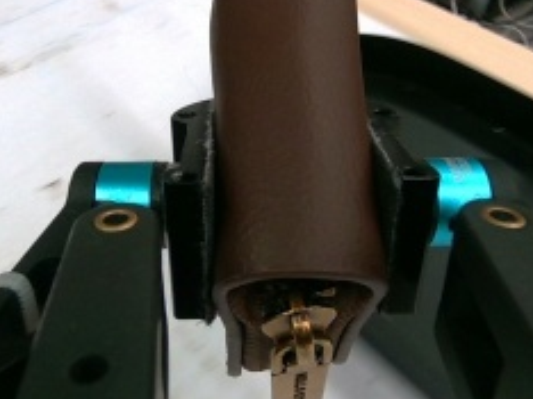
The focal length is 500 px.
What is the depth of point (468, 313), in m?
0.076
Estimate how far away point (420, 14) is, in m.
0.362
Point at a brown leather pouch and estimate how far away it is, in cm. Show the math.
Position in the image: (288, 101)
Edge pixels: (218, 155), (371, 154)
Apparent size = √((371 − 218)² + (155 − 154)²) = 153 px
Physical size ≈ 3.0 cm
Distance = focal length × physical size / apparent size = 500 × 3.0 / 153 = 9.8 cm
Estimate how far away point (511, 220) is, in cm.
7.7
